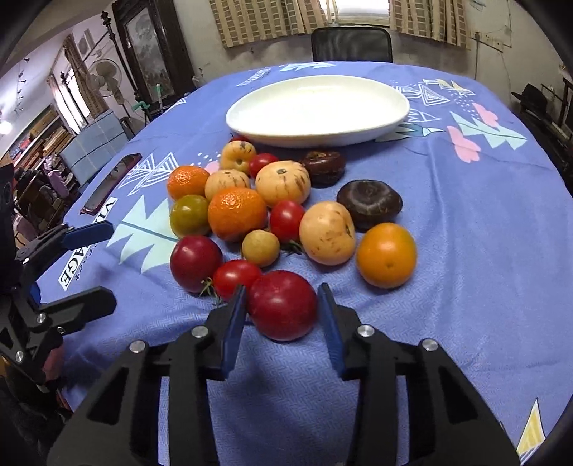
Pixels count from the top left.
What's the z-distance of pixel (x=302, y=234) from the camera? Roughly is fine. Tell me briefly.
5 inches or so.

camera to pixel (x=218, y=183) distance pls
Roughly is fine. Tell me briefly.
Looks like 7 inches.

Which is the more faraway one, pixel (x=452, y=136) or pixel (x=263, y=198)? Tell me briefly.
It's pixel (x=452, y=136).

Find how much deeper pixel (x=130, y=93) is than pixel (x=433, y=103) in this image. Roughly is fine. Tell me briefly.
About 43 inches further away.

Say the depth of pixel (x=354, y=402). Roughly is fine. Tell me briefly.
3 inches or so.

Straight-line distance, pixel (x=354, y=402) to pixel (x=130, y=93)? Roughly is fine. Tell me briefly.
Roughly 95 inches in a straight line.

